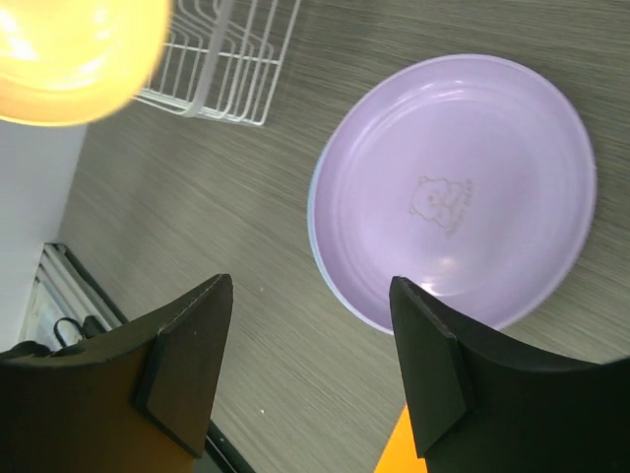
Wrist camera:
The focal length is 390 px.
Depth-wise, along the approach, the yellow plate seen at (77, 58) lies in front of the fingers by 148mm.
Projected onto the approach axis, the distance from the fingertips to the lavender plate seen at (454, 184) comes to 126mm.
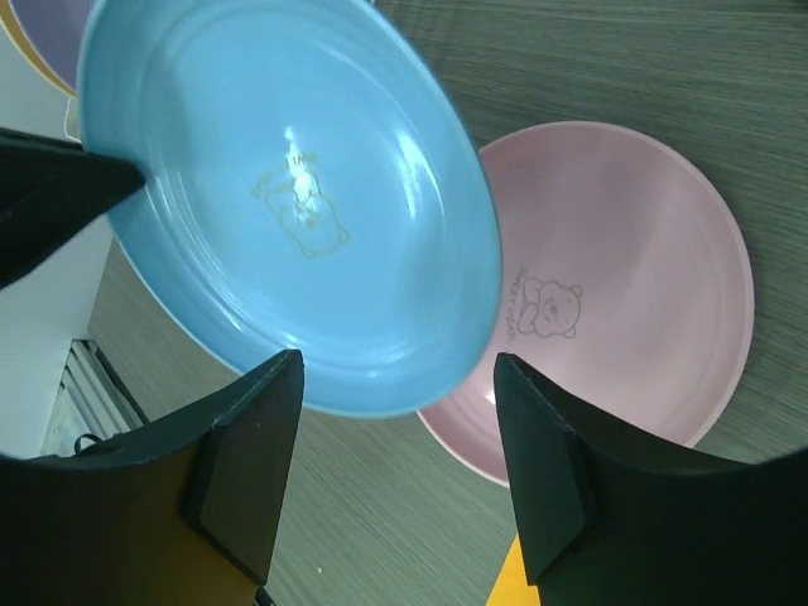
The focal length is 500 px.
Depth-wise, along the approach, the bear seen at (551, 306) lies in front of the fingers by 96mm.
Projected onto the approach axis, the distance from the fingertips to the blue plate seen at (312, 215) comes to 82mm.
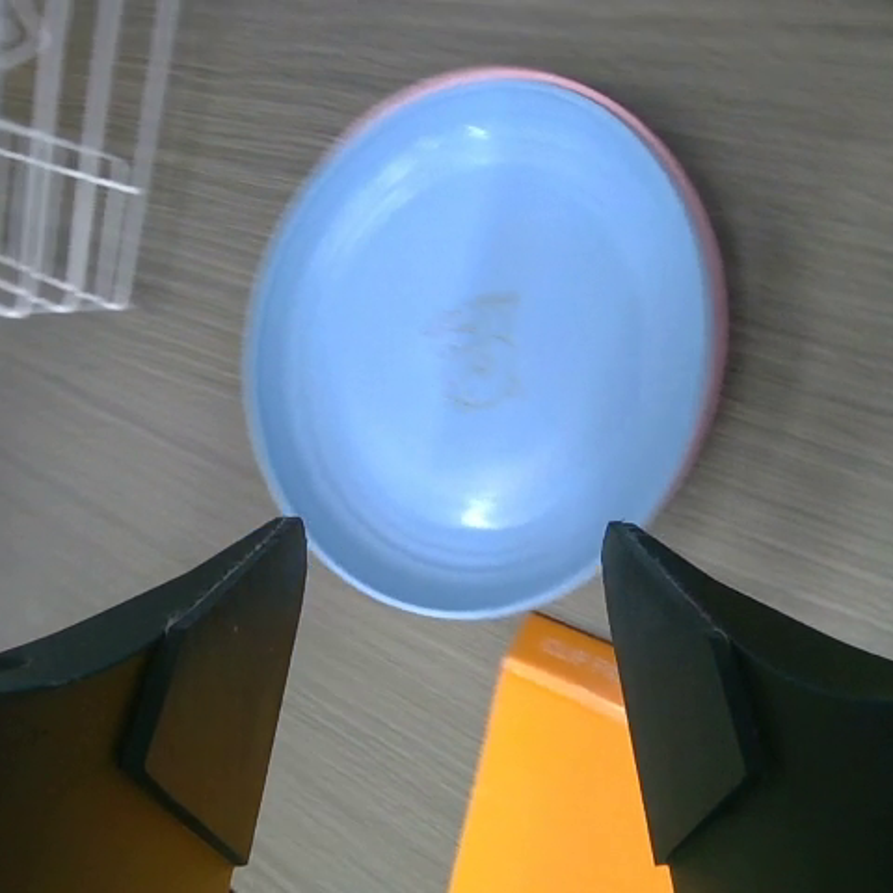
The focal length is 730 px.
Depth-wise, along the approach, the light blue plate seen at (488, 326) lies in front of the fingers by 137mm.
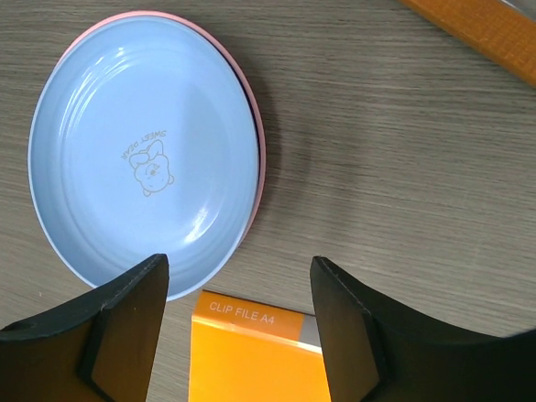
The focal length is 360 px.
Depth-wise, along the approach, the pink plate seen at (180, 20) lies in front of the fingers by 162mm.
